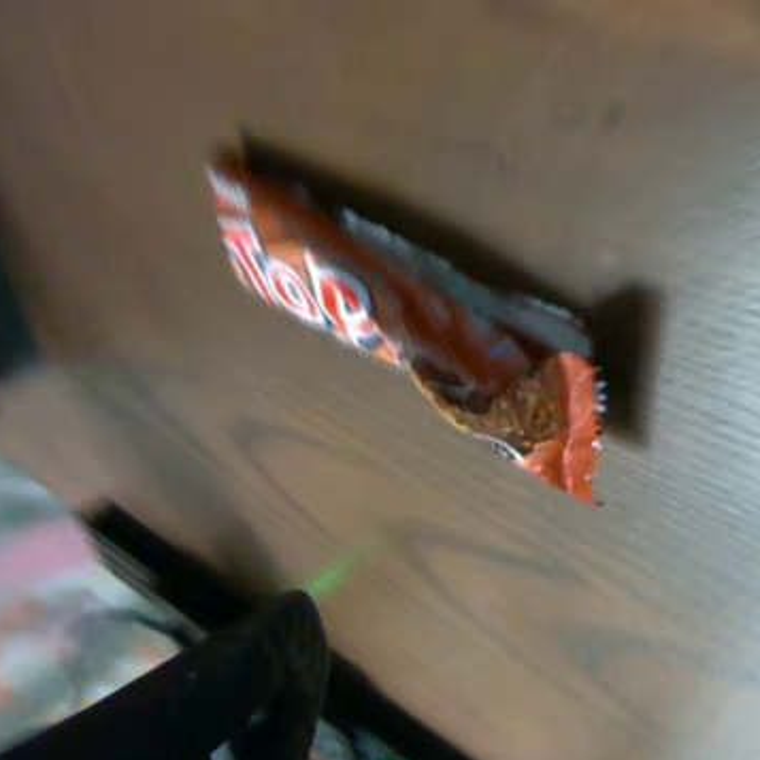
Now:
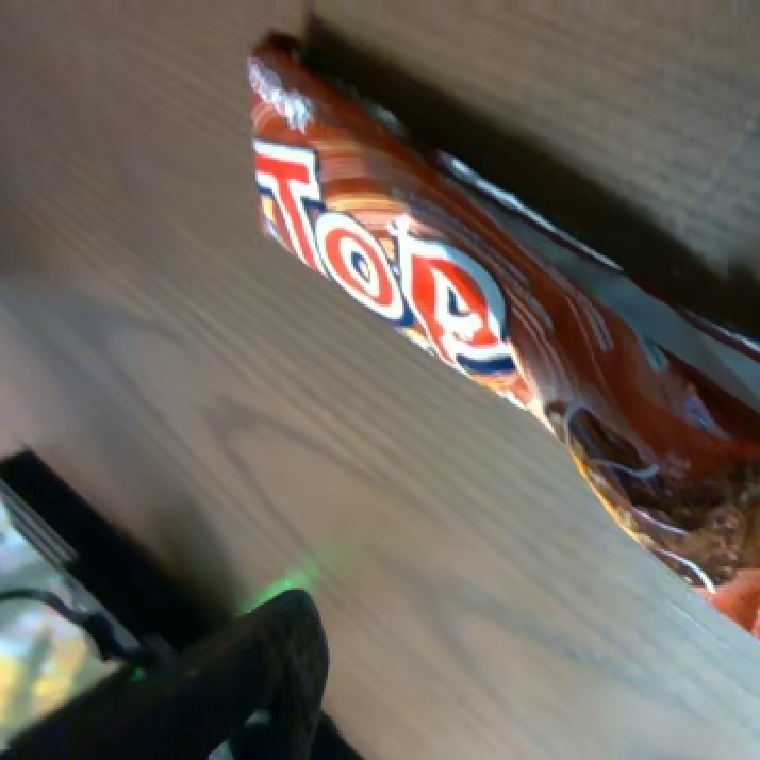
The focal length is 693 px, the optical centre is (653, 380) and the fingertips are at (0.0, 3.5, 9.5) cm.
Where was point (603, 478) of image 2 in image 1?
[432, 393]
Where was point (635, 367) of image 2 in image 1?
[468, 329]
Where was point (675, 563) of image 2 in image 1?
[491, 443]
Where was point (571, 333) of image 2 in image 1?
[416, 311]
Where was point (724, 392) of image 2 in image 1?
[526, 336]
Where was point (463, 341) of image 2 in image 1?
[358, 329]
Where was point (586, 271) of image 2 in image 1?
[436, 272]
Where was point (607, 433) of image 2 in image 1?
[437, 368]
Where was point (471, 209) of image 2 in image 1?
[351, 243]
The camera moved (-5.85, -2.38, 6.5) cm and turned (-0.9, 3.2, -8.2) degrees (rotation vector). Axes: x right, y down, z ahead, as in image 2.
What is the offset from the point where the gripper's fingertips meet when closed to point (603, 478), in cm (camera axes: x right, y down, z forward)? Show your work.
In image 1: (432, 393)
Lens distortion: small
Without the rotation = (432, 393) rotated by (0.9, -3.2, 8.2) degrees = (390, 347)
Parallax in x = 390 − 603 = -213 px
Pixels from centre = 390 − 653 = -263 px
Depth = (focal length × move right − pixels from centre × move ahead) / parallax = (693 × (-5.85) − (-263) × 6.5) / (-213) = (-4054.05 − (-1709.5)) / (-213) = -2344.55 / (-213) = 11.0 cm
Right of the camera = (x − centre x) × depth / focal length = (603 − 653) × 11.0 / 693 = -0.8 cm
Down from the camera = (y − centre y) × depth / focal length = (478 − 380) × 11.0 / 693 = 1.6 cm
Offset = (right, down, depth) − fingertips = (-0.8, 1.6, 11.0) − (0.0, 3.5, 9.5) = (-0.8, -1.9, 1.5) cm
Would closing now pinch that exact spot? no
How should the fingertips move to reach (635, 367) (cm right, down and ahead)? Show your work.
In image 1: (468, 329)
Lens distortion: small
Without the rotation = (468, 329) rotated by (0.9, -3.2, 8.2) degrees = (436, 288)
Parallax in x = 436 − 635 = -199 px
Pixels from centre = 436 − 653 = -217 px
Depth = (focal length × move right − pixels from centre × move ahead) / parallax = (693 × (-5.85) − (-217) × 6.5) / (-199) = (-4054.05 − (-1410.5)) / (-199) = -2643.55 / (-199) = 13.3 cm
Right of the camera = (x − centre x) × depth / focal length = (635 − 653) × 13.3 / 693 = -0.3 cm
Down from the camera = (y − centre y) × depth / focal length = (367 − 380) × 13.3 / 693 = -0.2 cm
Offset = (right, down, depth) − fingertips = (-0.3, -0.2, 13.3) − (0.0, 3.5, 9.5) = (-0.3, -3.7, 3.8) cm
Would closing now pinch that exact spot? no
